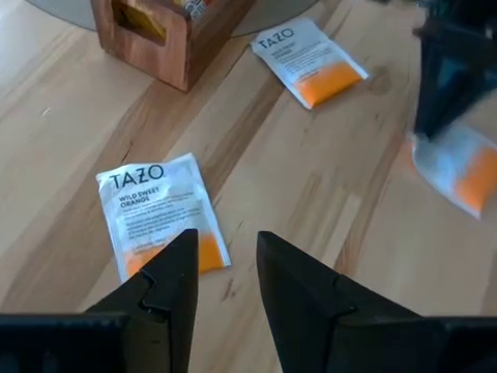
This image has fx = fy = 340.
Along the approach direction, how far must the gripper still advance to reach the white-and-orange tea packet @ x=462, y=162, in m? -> 0.148
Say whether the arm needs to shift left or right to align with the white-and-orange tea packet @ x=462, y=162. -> right
